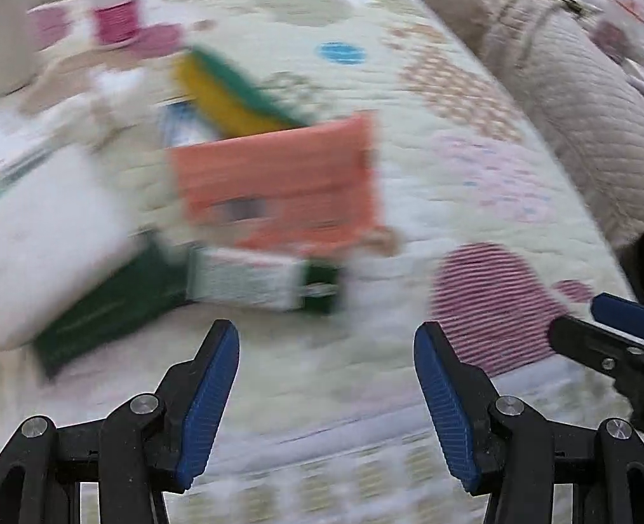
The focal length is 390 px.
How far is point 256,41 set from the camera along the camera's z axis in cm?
31.4

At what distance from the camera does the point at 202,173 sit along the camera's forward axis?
174 millimetres

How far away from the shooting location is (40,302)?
5.16 inches

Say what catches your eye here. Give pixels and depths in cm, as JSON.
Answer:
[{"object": "quilted table", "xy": [457, 151], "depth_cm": 28.0}]

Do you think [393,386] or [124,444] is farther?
[393,386]

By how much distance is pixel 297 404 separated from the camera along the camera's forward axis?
17.1cm

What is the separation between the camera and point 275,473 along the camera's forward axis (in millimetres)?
153

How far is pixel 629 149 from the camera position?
0.631 m

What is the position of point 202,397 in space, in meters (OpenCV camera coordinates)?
(-0.028, 0.032, 0.086)

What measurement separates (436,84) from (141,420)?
0.350 metres

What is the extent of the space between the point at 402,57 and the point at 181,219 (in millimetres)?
269

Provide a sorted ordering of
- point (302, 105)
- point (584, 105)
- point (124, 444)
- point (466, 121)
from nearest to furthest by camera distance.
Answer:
point (124, 444)
point (302, 105)
point (466, 121)
point (584, 105)

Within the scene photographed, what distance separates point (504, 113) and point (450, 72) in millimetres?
68

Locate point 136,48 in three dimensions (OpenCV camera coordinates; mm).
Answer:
(-168, -189, 286)

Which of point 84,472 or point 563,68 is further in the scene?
point 563,68

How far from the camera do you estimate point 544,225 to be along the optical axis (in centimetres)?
25.9

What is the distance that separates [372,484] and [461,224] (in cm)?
16.6

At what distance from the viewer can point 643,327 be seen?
173mm
